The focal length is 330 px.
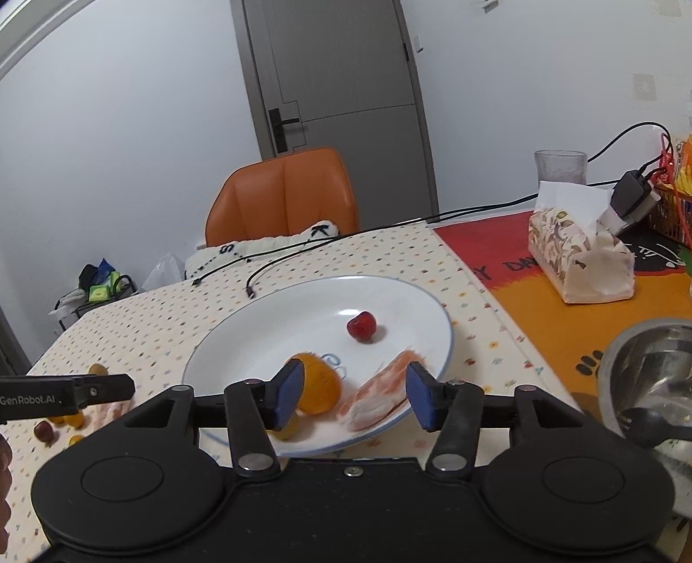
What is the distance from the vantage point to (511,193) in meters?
1.021

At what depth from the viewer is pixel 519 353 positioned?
223 millimetres

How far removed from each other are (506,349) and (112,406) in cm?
34.8

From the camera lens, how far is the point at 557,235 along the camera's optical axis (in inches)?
11.20

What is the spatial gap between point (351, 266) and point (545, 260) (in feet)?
0.822

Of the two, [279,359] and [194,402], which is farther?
[279,359]

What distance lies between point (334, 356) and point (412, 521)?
9.16 inches

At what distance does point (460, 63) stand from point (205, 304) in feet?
4.140

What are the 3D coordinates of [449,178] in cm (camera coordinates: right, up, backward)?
(51.0, 51.4, -153.0)

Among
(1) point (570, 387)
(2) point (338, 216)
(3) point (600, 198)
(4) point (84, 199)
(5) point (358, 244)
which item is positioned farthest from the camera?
(4) point (84, 199)

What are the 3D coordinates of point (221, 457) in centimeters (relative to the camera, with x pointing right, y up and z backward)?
(-8.7, -12.2, -19.5)

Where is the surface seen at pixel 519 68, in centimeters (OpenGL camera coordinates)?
(50.9, 63.6, -73.1)

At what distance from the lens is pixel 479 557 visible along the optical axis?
3.2 cm

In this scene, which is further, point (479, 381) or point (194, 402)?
point (479, 381)

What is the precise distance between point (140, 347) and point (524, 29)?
3.708 feet

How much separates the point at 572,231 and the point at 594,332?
102 millimetres

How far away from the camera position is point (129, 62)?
4.094ft

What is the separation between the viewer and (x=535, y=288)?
309 millimetres

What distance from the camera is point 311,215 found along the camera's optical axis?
2.913ft

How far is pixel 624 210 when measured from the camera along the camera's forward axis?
0.336 metres

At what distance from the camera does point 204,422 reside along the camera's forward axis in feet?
0.277

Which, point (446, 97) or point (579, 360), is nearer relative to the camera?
point (579, 360)

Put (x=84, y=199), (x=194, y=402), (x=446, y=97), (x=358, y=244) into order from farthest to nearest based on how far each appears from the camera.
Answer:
(x=84, y=199)
(x=446, y=97)
(x=358, y=244)
(x=194, y=402)
